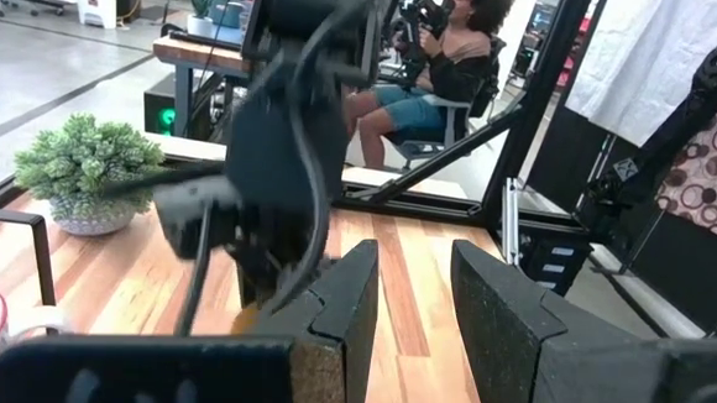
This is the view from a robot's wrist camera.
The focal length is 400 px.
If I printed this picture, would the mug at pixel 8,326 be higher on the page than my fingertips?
no
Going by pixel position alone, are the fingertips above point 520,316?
yes
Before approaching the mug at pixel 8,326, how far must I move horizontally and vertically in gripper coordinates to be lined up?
left: 22.1 centimeters and down: 9.4 centimeters
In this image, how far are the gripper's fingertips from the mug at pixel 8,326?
roughly 25.5 centimeters
